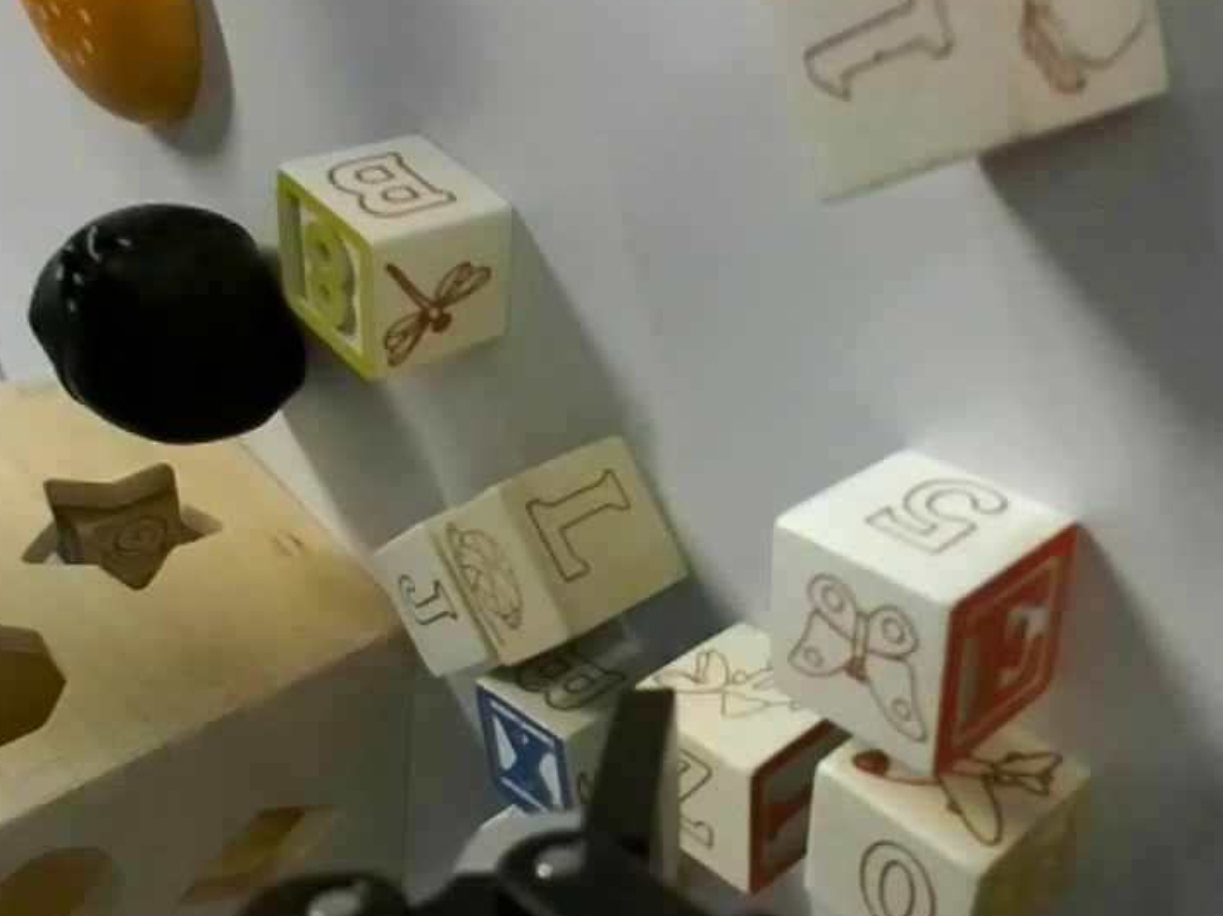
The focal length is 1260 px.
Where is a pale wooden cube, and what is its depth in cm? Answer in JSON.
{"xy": [395, 228], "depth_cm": 22.1}
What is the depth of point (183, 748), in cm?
30.6
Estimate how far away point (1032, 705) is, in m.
0.197
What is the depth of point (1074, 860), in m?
0.205
